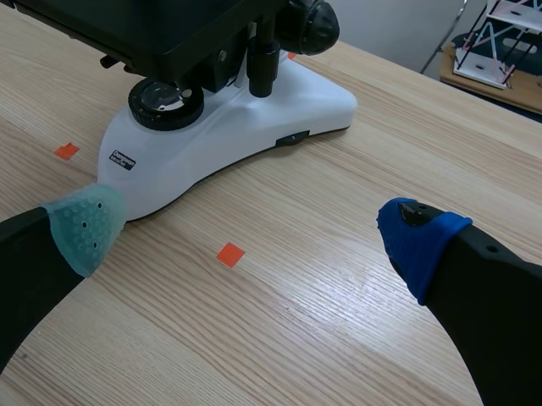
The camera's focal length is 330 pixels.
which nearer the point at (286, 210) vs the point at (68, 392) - the point at (68, 392)
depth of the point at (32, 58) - 17 inches
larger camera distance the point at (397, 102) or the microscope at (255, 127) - the point at (397, 102)
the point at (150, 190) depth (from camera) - 11 inches
